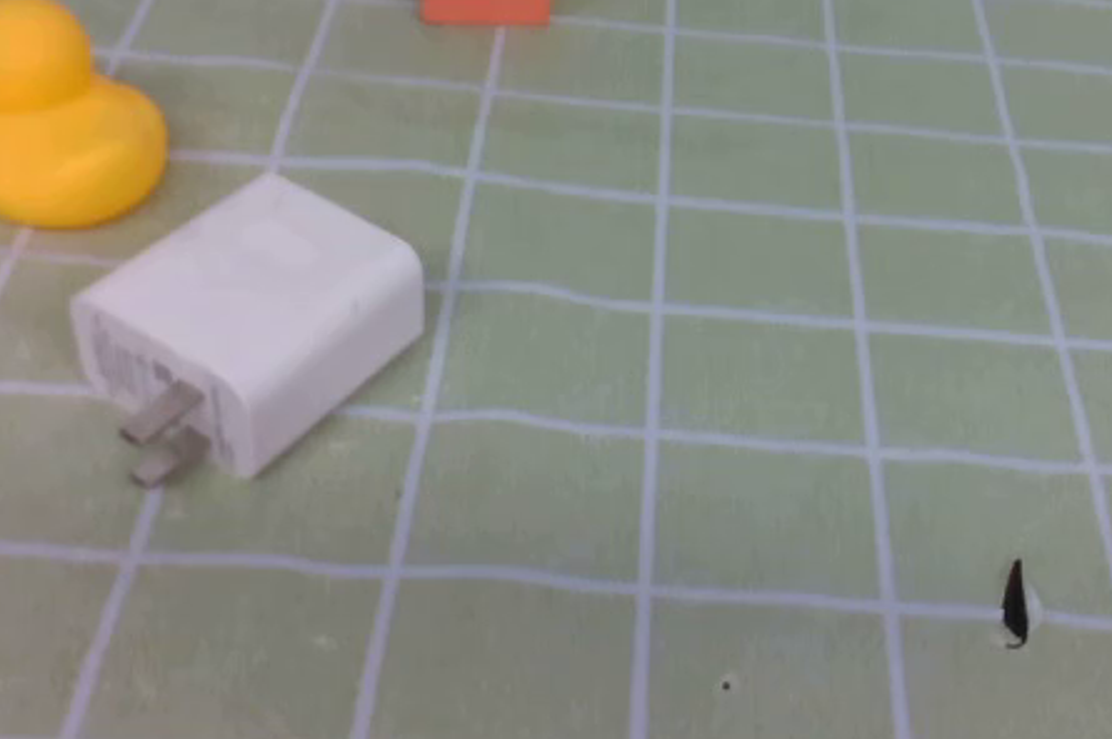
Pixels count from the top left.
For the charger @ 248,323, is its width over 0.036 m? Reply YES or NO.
YES.
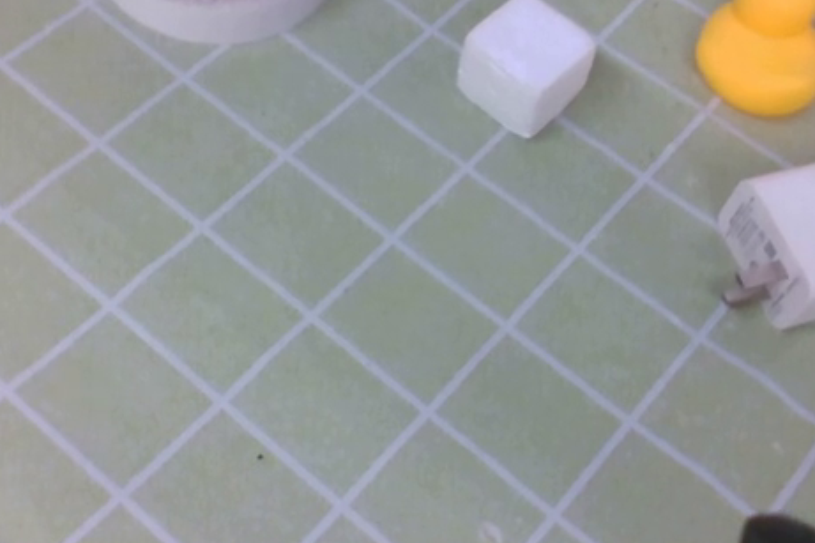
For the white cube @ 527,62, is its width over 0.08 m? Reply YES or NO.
NO.
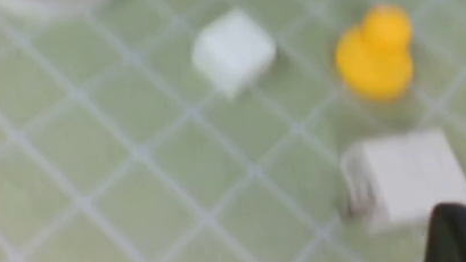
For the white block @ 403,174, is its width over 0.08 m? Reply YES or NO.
NO.
